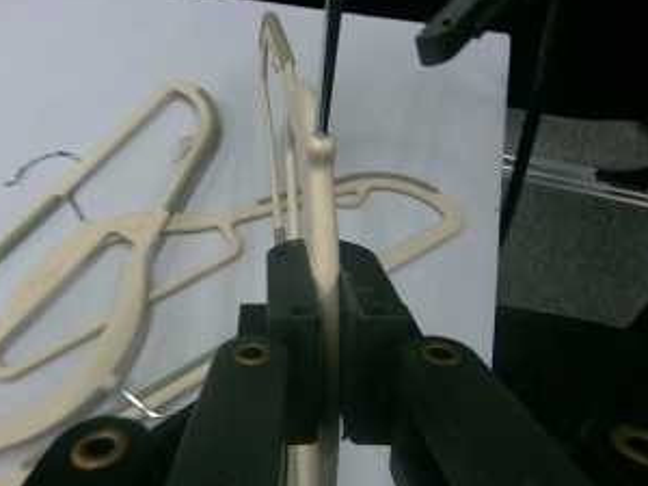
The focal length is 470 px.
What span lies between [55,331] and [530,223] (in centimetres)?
99.8

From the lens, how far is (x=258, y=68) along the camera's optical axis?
387 millimetres

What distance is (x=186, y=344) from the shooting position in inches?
9.90

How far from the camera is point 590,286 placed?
0.978 m

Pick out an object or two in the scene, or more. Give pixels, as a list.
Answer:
- cream hanger (318, 255)

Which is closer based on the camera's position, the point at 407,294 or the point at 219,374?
the point at 219,374

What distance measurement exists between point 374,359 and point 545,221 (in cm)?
108.5

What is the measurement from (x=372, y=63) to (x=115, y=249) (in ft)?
0.848

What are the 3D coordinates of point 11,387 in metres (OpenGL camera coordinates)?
(-0.163, -0.076, -0.229)

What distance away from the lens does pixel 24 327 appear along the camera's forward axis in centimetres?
24.7

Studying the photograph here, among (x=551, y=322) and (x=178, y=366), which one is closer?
(x=178, y=366)

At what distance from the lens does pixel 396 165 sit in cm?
33.8

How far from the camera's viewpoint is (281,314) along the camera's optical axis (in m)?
0.079

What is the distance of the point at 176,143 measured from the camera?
1.096 feet

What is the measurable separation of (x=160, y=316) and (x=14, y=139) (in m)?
0.192

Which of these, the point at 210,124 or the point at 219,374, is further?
the point at 210,124

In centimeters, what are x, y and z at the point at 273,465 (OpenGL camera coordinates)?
(-0.6, -2.4, -5.1)

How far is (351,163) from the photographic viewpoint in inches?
13.20
